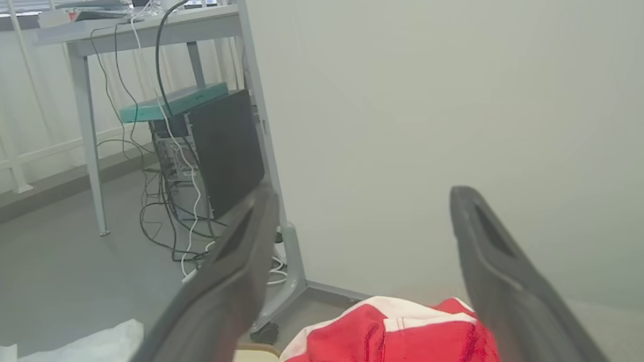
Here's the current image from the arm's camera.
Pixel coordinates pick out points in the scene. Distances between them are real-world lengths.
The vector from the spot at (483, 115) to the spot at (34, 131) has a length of 2.51 m.
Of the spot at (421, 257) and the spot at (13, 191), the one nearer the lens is the spot at (421, 257).
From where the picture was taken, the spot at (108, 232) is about 1.92 m away.
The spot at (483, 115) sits 0.71 m from the camera.
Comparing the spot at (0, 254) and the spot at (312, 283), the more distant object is the spot at (0, 254).
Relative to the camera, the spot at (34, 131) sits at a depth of 2.45 m.
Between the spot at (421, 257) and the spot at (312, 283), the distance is 0.35 m.
